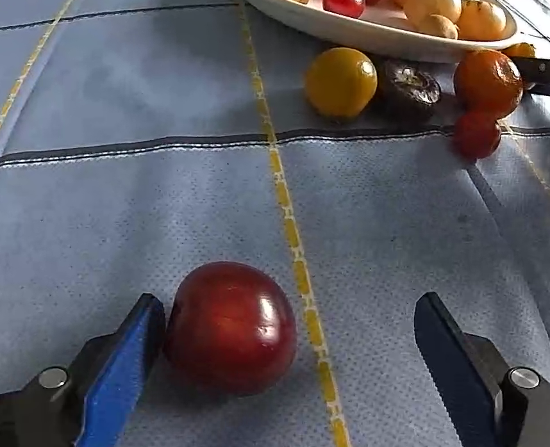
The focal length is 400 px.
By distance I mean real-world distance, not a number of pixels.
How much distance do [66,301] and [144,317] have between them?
5.5cm

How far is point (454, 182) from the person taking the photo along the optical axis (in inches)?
7.29

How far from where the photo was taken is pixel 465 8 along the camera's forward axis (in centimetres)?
24.8

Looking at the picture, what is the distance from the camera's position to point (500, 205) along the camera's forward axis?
0.586ft

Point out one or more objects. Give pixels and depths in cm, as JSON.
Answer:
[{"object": "tablecloth", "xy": [97, 207], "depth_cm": 15.8}]

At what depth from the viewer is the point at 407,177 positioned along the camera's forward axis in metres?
0.184

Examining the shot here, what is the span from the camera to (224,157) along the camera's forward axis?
0.597 feet

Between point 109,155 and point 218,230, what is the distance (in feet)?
0.229

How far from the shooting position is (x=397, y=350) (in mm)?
133

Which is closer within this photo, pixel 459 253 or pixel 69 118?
pixel 459 253

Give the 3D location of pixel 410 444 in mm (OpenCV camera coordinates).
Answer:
(44, 75, 112)

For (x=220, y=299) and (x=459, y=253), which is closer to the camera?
(x=220, y=299)

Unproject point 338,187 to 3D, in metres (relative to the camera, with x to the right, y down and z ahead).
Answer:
(0.028, -0.016, 0.176)

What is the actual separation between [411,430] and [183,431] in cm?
7.4

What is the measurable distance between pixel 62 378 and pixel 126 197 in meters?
0.105

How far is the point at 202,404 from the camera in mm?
117

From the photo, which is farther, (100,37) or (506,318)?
(100,37)

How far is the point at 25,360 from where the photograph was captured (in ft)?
0.380
